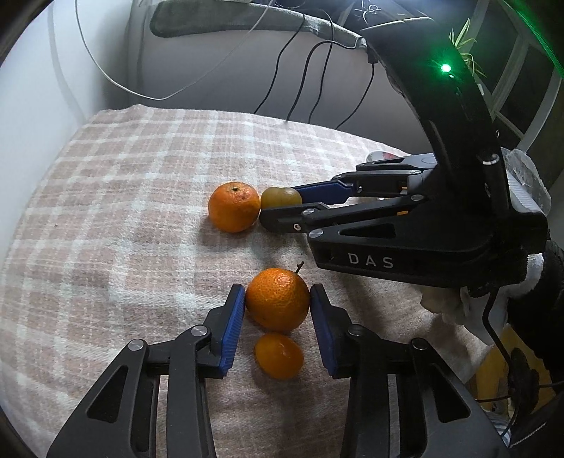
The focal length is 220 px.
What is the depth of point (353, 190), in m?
0.149
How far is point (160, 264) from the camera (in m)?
0.130
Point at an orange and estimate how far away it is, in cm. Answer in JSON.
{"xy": [233, 205], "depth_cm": 14.5}
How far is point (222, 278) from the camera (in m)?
0.137
